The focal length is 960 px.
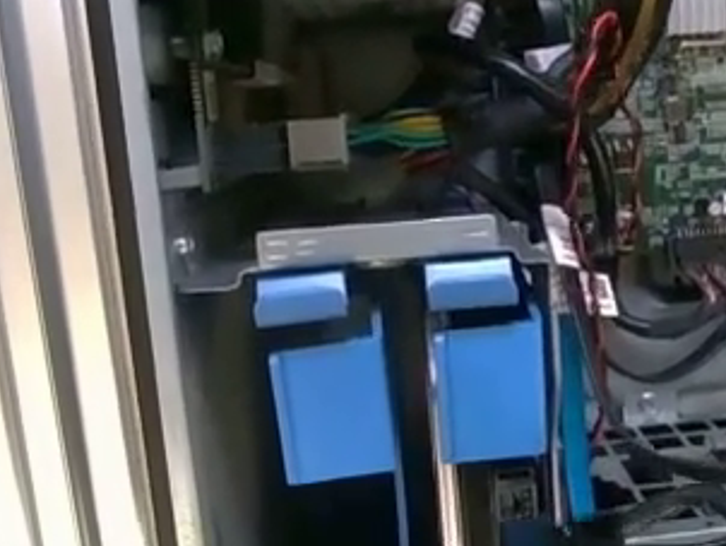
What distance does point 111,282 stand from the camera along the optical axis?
32.7cm

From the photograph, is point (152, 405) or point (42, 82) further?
point (42, 82)

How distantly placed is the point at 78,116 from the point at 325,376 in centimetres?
17.8

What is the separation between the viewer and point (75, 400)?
33.3cm

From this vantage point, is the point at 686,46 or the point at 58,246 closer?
the point at 686,46

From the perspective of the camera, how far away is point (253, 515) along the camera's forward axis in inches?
8.93

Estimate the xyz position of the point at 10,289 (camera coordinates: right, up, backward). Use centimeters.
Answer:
(-11.4, -0.5, -32.7)

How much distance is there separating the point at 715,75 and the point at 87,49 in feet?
0.671

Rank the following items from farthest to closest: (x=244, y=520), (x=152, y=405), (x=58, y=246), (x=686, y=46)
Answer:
(x=58, y=246)
(x=686, y=46)
(x=244, y=520)
(x=152, y=405)

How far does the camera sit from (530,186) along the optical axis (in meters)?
0.252

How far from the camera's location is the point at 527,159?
25.1 cm

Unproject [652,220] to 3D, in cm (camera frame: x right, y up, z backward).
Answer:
(9.7, 1.8, -31.1)

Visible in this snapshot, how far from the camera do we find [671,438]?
310mm

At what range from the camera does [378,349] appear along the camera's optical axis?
0.181 m

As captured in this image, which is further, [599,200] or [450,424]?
[599,200]

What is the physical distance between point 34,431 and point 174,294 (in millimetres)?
188

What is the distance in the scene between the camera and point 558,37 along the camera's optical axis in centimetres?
27.4

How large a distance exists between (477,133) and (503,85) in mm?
15

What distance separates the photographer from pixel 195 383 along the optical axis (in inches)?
7.01

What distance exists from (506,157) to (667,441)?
0.121m

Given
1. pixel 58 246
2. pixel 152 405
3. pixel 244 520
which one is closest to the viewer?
pixel 152 405

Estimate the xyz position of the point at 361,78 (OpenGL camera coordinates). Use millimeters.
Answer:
(0, 61, -301)

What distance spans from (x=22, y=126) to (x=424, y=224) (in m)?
0.191
